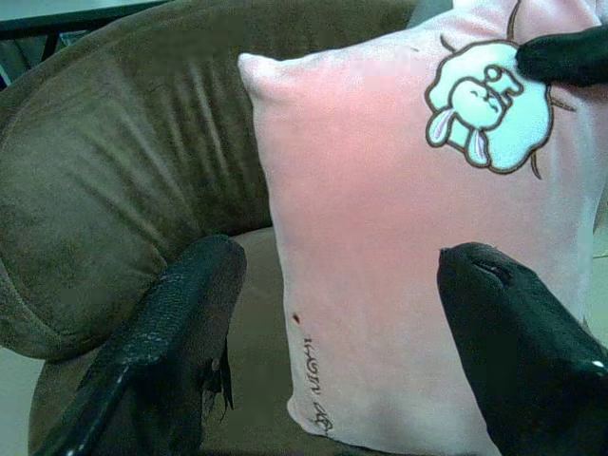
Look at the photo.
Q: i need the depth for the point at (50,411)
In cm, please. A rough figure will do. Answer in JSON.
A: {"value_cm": 50}
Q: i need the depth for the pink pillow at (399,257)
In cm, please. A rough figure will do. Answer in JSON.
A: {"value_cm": 27}
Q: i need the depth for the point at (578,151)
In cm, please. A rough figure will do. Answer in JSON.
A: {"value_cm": 26}
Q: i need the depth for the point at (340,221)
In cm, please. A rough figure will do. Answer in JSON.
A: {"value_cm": 28}
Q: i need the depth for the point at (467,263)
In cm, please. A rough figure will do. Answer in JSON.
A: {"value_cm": 9}
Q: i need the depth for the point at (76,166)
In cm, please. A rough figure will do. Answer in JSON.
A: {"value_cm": 53}
